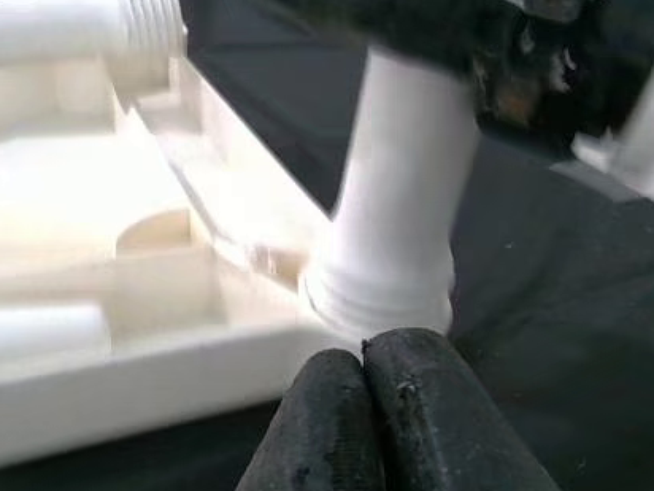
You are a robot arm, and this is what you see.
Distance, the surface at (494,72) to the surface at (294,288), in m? That's roughly 0.112 meters.
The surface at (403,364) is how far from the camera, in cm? It's 7.9 centimeters away.
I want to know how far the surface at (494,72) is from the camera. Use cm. It's roughly 15.2 centimeters from the lens.
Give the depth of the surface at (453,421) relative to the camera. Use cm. Around 6.7 centimeters.
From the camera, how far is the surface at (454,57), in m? Its depth is about 0.157 meters.
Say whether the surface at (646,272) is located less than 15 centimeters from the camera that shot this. No.
